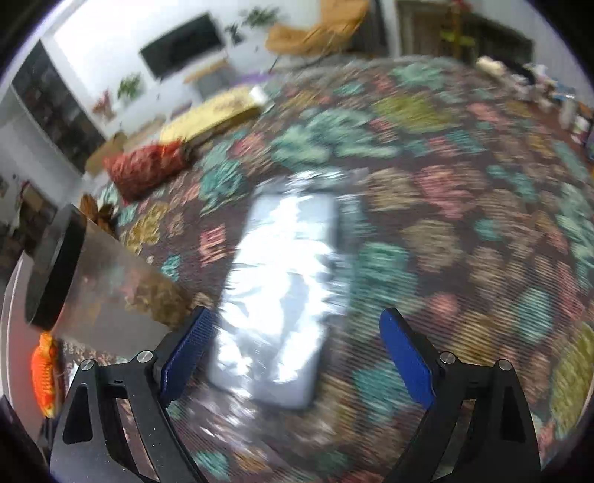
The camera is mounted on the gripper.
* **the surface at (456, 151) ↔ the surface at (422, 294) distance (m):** 0.16
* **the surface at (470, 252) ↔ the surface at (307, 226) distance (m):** 0.13
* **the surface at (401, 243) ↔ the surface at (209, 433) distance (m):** 0.19
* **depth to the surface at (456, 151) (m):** 0.18
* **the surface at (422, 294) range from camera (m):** 0.13
